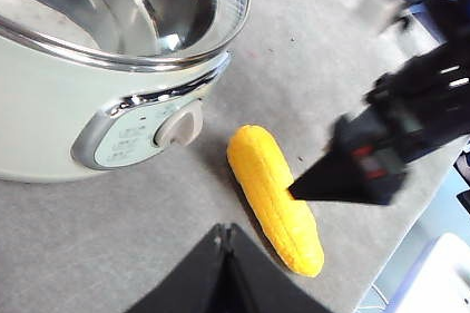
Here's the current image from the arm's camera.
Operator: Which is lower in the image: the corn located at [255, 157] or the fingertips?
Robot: the fingertips
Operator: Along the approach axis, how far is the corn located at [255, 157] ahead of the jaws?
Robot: approx. 277 mm
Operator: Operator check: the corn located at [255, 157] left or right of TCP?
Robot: right
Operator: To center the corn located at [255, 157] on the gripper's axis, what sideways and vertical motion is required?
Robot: right 25 mm, then down 92 mm
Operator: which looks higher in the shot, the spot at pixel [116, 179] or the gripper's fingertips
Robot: the spot at pixel [116, 179]
